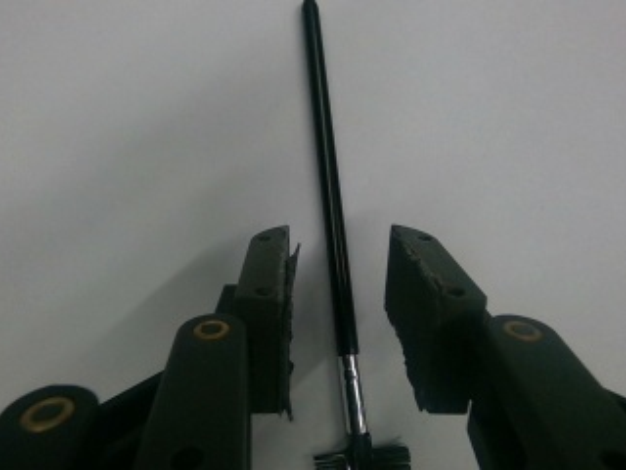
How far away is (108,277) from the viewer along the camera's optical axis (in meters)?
0.121

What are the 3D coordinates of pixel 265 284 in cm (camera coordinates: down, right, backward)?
(0.9, -0.9, -7.5)

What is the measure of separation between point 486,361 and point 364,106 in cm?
9.4

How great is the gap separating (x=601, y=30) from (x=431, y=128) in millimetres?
73

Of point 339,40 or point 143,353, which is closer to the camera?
point 143,353

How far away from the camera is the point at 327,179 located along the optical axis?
13.0cm

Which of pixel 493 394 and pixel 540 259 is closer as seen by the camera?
pixel 493 394

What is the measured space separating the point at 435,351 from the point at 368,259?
5.5 centimetres

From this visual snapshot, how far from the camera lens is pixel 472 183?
0.134 m

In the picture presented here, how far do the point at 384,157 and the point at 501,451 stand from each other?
3.61 inches

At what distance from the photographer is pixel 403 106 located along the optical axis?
13.8 centimetres

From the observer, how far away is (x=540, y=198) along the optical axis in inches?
5.27

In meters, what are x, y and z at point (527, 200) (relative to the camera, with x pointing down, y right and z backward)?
(-0.011, 0.067, -0.133)

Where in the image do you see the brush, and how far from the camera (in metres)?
[329, 196], 0.128 metres

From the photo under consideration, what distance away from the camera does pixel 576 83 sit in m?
0.144

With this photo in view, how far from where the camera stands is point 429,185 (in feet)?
0.436

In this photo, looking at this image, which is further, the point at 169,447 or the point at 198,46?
the point at 198,46

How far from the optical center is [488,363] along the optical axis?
6.5cm
